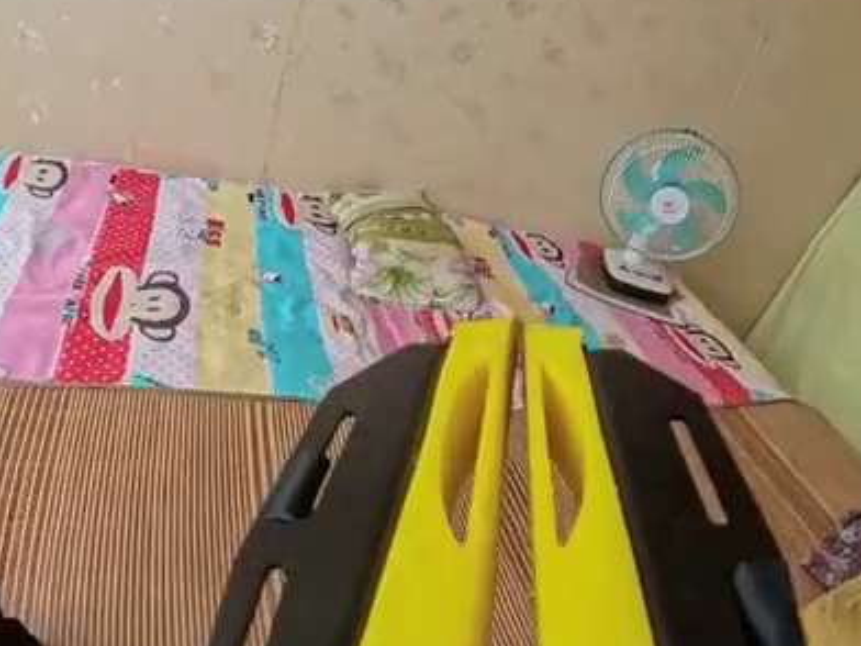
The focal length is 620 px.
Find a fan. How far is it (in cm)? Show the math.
Pixel: (666, 198)
Edge pixels: (605, 215), (732, 215)
Span in the image = 732 - 605 = 127 px
Actual span: about 35.6 cm
Distance = focal length * actual span / span in the image = 620 * 35.6 / 127 = 173.8 cm
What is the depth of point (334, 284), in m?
1.257
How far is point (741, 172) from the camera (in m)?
1.981
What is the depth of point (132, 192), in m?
1.226
